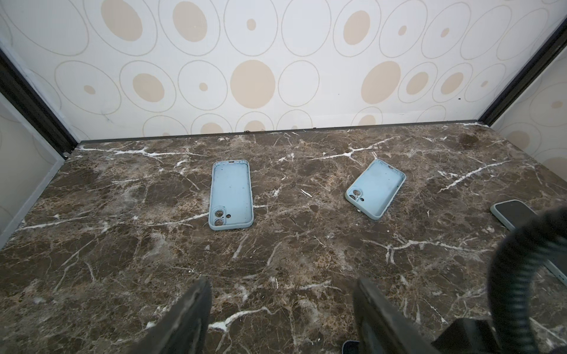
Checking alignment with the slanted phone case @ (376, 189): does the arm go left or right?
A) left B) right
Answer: B
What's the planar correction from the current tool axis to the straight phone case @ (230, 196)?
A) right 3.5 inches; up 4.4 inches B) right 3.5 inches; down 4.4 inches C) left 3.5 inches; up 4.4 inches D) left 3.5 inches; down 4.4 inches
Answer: D
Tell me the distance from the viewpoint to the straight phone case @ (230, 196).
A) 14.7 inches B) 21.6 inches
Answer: A
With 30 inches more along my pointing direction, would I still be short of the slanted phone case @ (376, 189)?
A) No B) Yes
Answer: A
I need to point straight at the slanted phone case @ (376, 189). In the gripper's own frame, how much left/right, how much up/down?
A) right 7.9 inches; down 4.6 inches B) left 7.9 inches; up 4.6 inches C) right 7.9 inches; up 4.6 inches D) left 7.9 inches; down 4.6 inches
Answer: A
